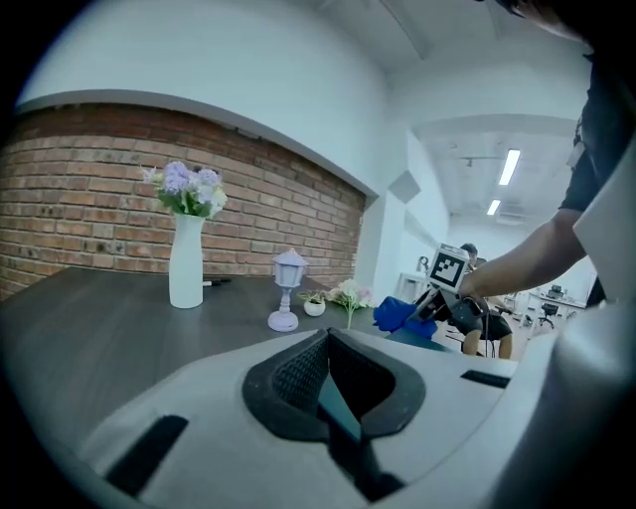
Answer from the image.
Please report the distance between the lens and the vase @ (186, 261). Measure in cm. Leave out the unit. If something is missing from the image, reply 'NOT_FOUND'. 30.0
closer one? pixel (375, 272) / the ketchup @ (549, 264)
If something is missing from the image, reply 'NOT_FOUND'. NOT_FOUND
